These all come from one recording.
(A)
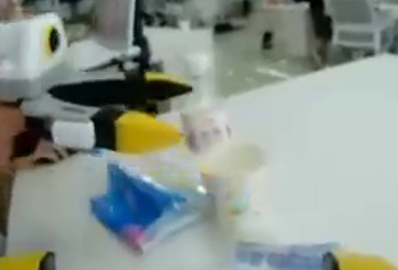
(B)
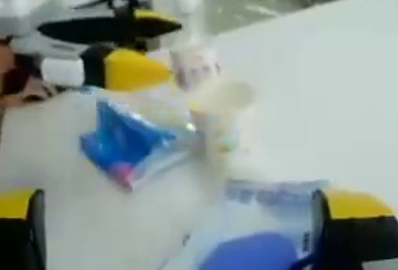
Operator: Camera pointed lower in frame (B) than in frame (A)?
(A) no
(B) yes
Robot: B
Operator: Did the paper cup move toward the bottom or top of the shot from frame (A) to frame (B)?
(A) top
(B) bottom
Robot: A
